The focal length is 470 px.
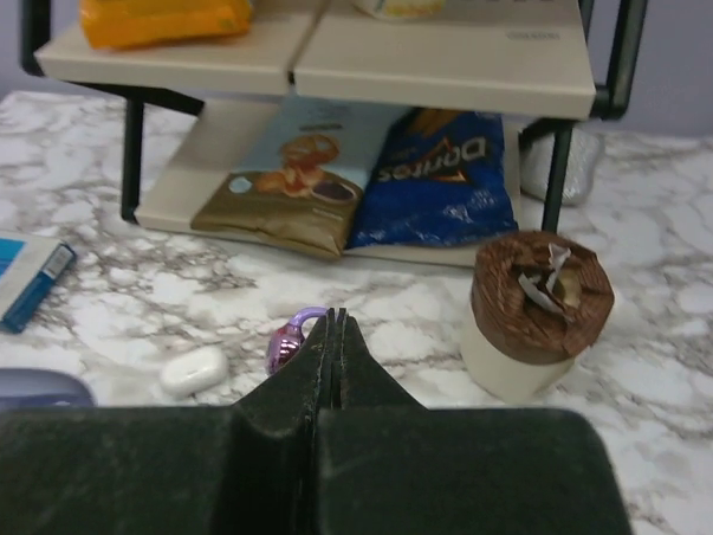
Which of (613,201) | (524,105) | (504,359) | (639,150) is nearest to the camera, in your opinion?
(524,105)

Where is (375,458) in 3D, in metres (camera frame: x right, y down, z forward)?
(0.001, 0.013, 0.032)

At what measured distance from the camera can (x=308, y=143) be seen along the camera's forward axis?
1.889 ft

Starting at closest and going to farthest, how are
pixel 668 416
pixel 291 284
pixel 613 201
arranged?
pixel 668 416 → pixel 291 284 → pixel 613 201

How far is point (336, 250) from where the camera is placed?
1.606 feet

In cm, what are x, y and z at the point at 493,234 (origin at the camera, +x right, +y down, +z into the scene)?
(13.7, -3.3, 46.5)

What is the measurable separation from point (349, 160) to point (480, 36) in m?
0.199

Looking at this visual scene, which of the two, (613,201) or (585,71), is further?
(613,201)

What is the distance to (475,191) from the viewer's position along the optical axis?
46.6 centimetres

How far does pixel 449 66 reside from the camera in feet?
1.193

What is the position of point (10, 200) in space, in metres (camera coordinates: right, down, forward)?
(-0.478, -0.092, 0.633)

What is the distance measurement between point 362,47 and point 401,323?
0.268m

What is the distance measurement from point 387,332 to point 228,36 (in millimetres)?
318

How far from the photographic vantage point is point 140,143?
1.902 feet

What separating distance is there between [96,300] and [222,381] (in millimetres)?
193

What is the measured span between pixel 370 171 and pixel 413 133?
3.88 inches

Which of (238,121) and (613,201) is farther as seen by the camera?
(238,121)

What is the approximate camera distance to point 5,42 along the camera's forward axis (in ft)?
2.382

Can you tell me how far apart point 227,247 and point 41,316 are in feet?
0.717

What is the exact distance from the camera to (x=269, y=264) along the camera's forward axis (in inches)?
21.53

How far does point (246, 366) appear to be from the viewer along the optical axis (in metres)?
0.472

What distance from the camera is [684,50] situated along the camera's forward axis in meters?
0.567

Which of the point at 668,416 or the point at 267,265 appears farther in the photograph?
the point at 267,265
